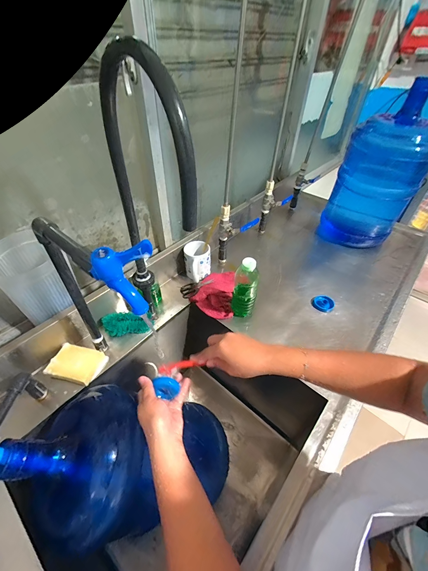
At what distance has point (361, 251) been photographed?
3.035 feet

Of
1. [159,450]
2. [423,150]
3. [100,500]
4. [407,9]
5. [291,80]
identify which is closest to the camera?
[159,450]

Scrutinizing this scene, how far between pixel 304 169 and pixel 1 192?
38.40 inches

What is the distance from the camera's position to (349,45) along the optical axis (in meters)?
1.380

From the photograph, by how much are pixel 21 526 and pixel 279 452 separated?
667 millimetres

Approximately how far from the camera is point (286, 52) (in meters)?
0.988

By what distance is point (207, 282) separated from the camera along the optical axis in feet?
2.483

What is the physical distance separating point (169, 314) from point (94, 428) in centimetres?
34.4

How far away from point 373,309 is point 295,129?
79.7 cm

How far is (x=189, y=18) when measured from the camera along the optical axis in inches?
29.45

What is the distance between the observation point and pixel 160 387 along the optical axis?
447mm

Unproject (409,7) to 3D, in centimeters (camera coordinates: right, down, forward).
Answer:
(104.3, -147.8, 135.5)

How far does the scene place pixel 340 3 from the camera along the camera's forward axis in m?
1.426

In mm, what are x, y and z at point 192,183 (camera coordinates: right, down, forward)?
(-25, -121, 304)

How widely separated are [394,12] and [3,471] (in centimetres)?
227.6

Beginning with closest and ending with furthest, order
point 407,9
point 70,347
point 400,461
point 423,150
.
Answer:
point 400,461 → point 70,347 → point 423,150 → point 407,9

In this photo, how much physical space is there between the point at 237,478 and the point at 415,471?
2.218 feet

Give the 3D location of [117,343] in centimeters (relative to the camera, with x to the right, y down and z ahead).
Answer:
(-24.6, 14.8, 64.8)

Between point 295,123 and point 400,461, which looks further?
point 295,123

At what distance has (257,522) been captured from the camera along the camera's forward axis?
0.696 meters

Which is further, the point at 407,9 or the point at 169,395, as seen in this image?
the point at 407,9

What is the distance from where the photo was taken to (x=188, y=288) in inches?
30.18

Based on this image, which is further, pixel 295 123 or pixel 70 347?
pixel 295 123
